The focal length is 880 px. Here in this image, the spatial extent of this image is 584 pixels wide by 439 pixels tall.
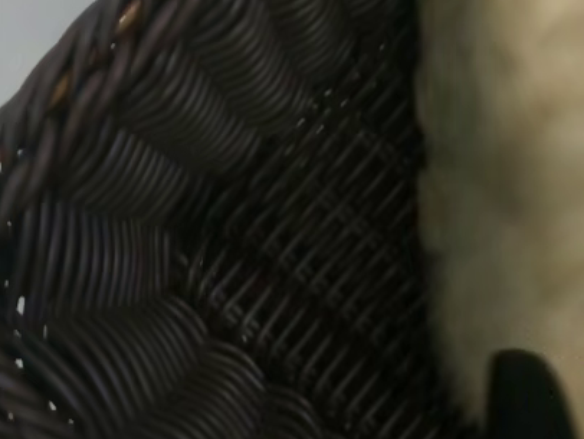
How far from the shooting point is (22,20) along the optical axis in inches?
10.63

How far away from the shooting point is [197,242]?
0.263m

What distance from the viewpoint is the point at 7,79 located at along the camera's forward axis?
26.9 cm

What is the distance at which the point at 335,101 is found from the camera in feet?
0.870

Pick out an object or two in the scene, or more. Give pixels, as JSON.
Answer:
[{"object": "bread", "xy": [545, 160]}]
